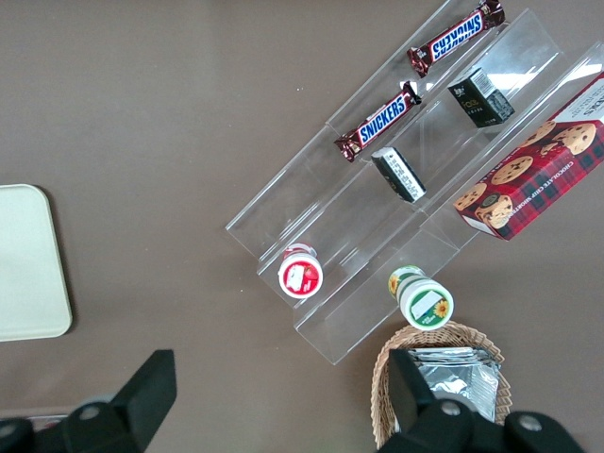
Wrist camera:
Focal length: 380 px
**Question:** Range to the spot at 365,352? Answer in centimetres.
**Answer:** 64.0

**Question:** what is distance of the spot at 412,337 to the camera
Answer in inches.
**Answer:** 23.7

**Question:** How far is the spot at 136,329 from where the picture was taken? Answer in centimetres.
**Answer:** 62.1

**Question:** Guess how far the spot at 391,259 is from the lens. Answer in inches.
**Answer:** 19.6

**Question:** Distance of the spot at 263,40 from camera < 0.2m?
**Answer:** no

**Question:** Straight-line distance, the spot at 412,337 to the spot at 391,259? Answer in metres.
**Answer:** 0.180

